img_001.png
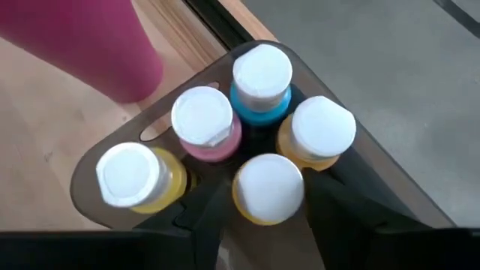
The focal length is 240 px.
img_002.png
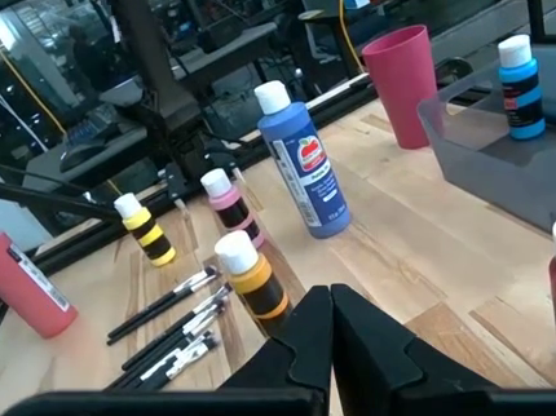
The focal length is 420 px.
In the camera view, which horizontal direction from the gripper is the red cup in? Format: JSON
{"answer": "right"}
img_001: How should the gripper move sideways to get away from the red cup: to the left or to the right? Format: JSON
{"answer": "right"}
